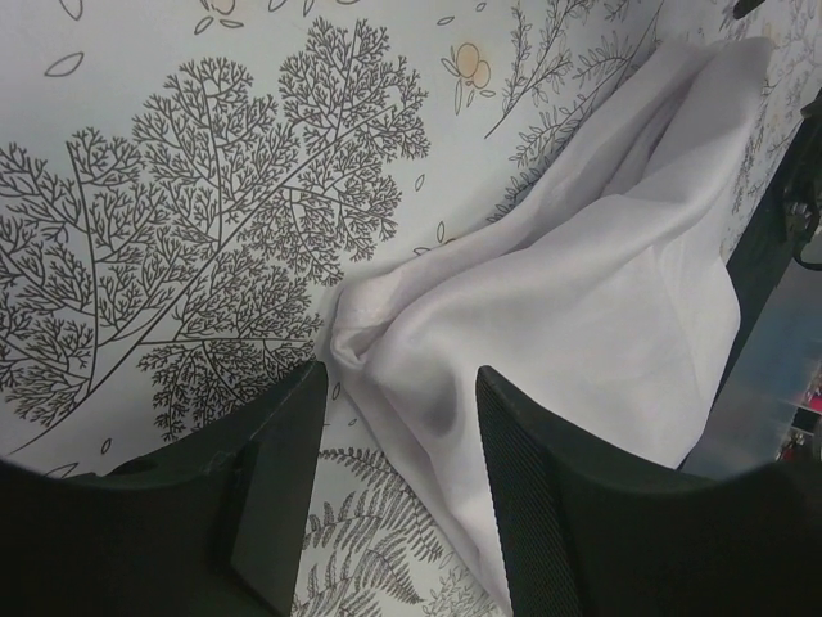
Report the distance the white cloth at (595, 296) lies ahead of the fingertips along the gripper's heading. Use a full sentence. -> The forward offset of the white cloth from the gripper's fingertips along the approach axis is 33 millimetres.
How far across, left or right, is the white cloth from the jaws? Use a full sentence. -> Laterally, the white cloth lies away from the gripper tips by 67 millimetres to the right.
